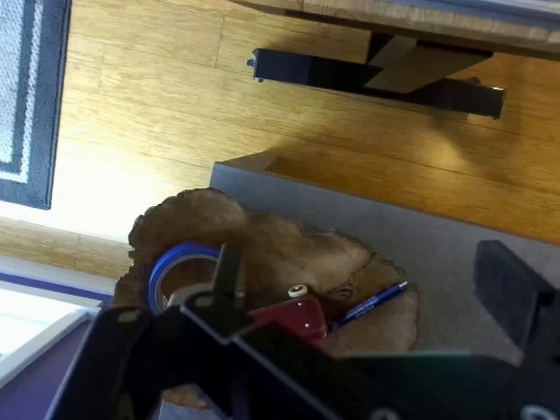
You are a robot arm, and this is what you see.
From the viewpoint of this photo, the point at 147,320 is 4 inches away.
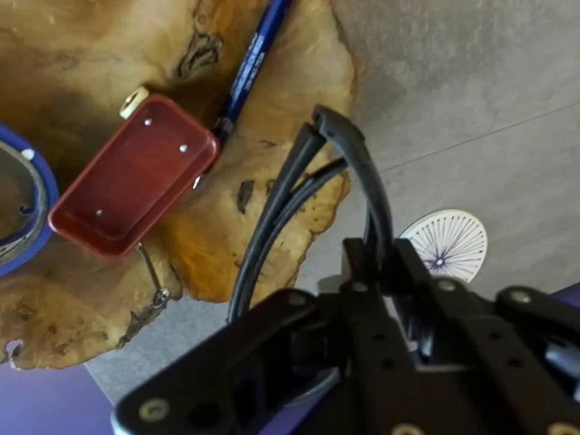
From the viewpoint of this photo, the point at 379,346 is 4 inches away.
